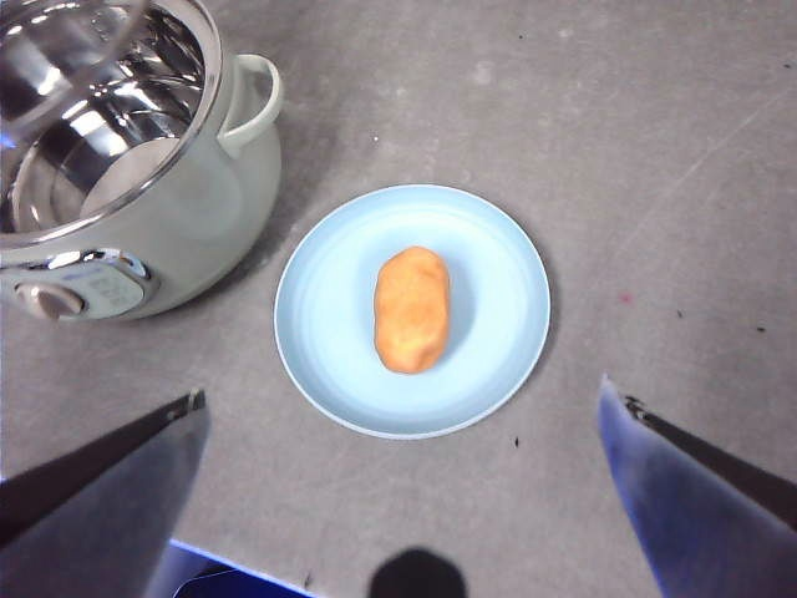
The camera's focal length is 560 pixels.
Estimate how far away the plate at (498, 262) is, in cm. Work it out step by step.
Physical size ≈ 19.9 cm
Edge pixels: (274, 312), (551, 312)
Size in the image = 551 − 274 = 277 px
Distance from the camera = focal length × physical size / size in the image = 560 × 19.9 / 277 = 40.2 cm
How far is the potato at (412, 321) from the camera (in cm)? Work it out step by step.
Physical size ≈ 8.7 cm
Edge pixels: (412, 247), (412, 373)
Size in the image = 373 − 247 = 126 px
Distance from the camera = focal length × physical size / size in the image = 560 × 8.7 / 126 = 38.7 cm
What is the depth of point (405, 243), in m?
0.446
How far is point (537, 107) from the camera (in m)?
0.491
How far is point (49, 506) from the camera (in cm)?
7.9
